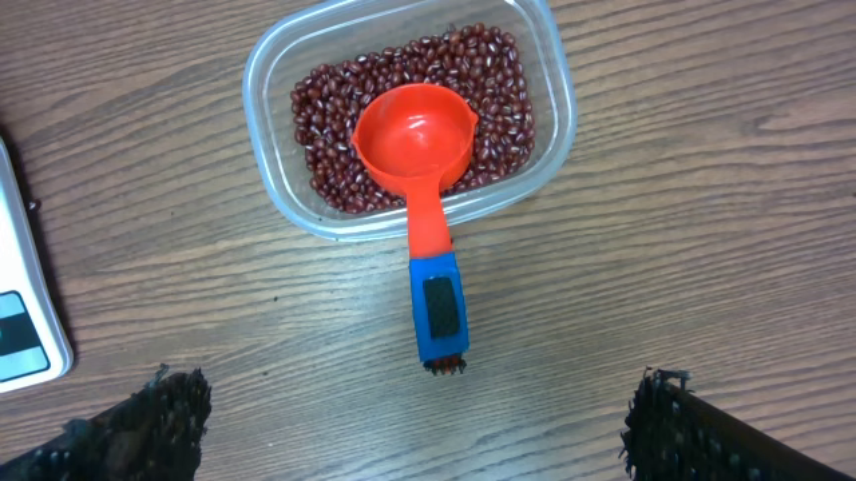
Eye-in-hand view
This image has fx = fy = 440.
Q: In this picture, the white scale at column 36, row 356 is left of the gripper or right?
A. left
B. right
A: A
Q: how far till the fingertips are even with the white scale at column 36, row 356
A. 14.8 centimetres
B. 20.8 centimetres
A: A
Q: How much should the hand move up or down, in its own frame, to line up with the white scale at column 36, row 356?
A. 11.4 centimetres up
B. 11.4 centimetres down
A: B
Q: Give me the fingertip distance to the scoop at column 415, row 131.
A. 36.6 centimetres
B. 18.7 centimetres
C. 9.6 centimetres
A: B
